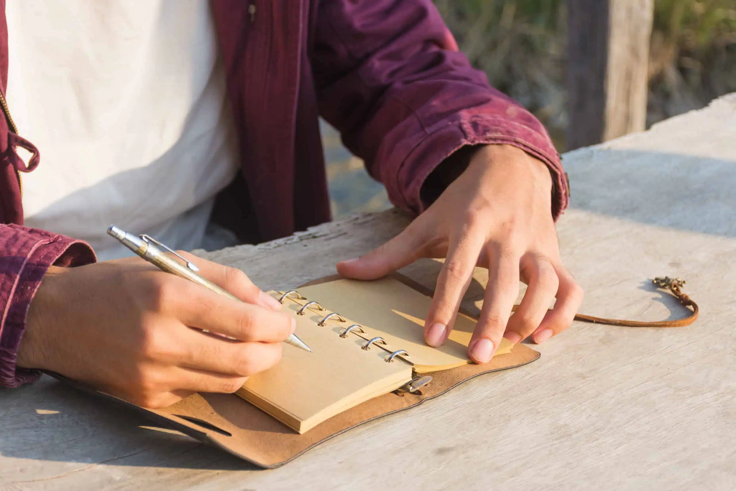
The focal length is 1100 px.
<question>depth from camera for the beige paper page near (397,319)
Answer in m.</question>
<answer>0.668 m</answer>
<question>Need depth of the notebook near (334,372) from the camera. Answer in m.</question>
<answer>0.600 m</answer>
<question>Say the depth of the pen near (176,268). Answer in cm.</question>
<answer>57.4 cm</answer>
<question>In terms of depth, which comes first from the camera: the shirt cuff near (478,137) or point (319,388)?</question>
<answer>point (319,388)</answer>
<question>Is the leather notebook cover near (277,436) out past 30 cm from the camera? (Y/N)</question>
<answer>Y</answer>
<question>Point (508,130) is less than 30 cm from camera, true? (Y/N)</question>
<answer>N</answer>
